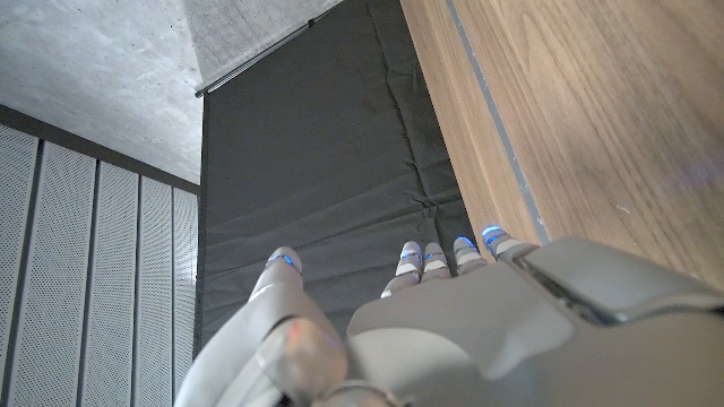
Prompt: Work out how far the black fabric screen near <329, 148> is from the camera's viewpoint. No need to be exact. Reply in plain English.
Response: Estimated at 79 centimetres.

